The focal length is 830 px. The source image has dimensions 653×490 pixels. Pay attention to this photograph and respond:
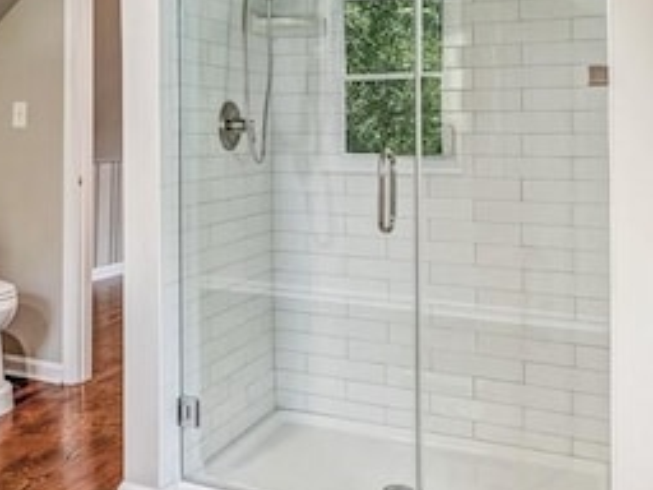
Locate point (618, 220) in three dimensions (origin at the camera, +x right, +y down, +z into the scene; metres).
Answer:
(0.64, -0.06, 2.05)

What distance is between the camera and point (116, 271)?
634cm

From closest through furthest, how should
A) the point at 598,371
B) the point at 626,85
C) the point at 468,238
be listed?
1. the point at 626,85
2. the point at 598,371
3. the point at 468,238

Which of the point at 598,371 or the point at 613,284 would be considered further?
the point at 598,371

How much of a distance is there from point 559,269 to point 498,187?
0.32m

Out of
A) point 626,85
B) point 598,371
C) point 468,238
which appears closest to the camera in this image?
point 626,85

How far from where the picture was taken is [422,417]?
2.84 m

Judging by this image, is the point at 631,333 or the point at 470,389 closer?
the point at 631,333

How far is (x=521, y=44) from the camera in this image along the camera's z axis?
110 inches

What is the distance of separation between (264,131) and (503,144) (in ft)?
2.73

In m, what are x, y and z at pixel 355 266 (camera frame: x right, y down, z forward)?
(0.09, 0.07, 3.15)

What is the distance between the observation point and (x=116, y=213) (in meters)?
6.29

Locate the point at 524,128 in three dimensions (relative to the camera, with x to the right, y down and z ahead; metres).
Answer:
(0.62, -0.38, 2.83)

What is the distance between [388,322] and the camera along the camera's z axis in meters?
3.13

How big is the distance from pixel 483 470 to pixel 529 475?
0.44 ft

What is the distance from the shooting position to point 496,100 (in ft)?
9.32

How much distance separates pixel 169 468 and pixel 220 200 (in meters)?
0.90

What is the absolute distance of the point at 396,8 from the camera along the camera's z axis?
9.32ft

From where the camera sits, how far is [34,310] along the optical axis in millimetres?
3725

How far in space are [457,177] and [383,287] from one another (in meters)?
0.49

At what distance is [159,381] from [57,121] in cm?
159

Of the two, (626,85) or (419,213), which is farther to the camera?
(419,213)

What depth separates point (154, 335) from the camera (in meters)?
2.51
